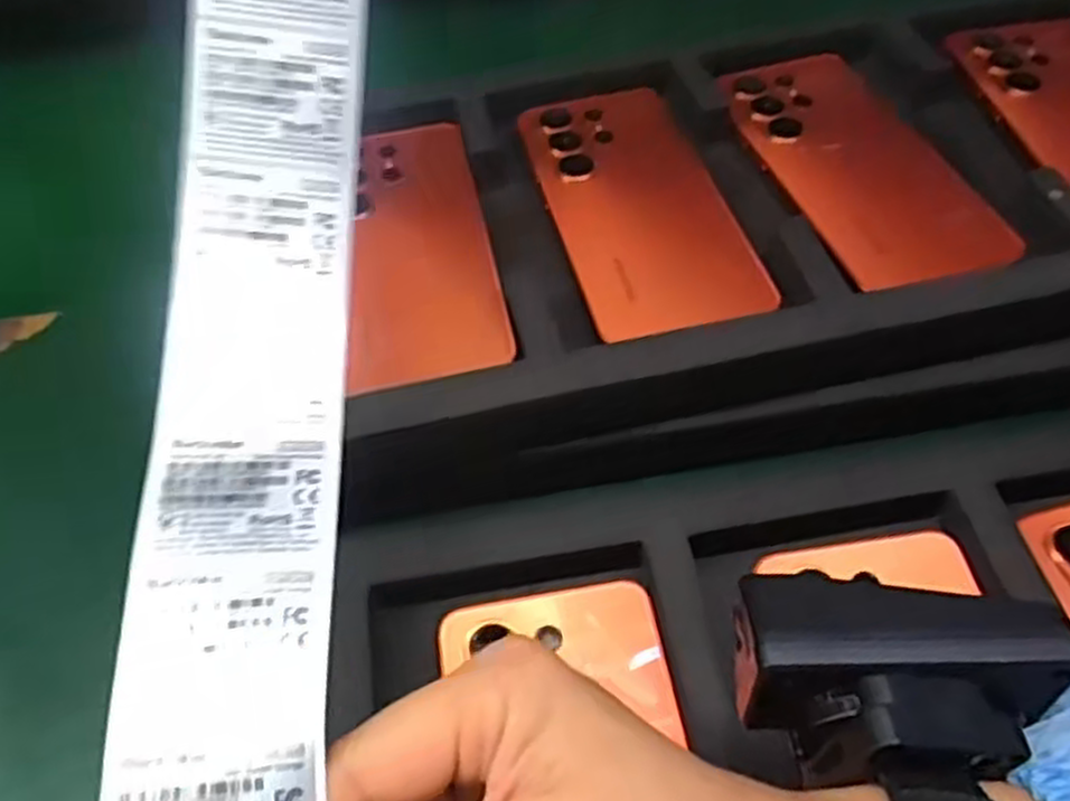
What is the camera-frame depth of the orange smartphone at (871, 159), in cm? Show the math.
Opposite edges: (746, 70), (952, 276)
True span across the line of sight: about 13.6 cm
Span in pixels = sqrt((952 - 746)^2 + (276 - 70)^2) = 291 px
Focal length: about 870 px
Distance from the camera = focal length * true span / span in pixels = 870 * 13.6 / 291 = 40.7 cm
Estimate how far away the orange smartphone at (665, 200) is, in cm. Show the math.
Opposite edges: (599, 95), (693, 326)
True span across the line of sight: about 11.5 cm
Span in pixels = sqrt((693 - 599)^2 + (326 - 95)^2) = 249 px
Distance from the camera = focal length * true span / span in pixels = 870 * 11.5 / 249 = 40.2 cm
